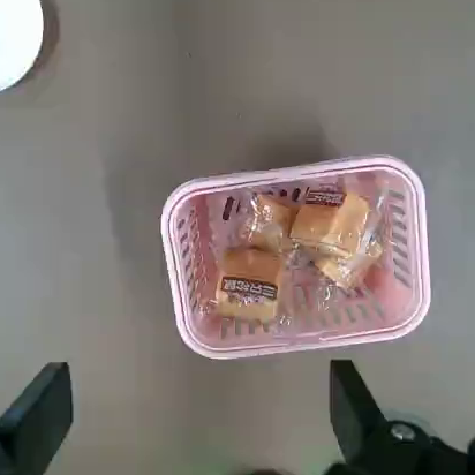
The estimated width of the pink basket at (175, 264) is 27.3 centimeters.
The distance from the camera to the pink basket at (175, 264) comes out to 47.3 centimeters.
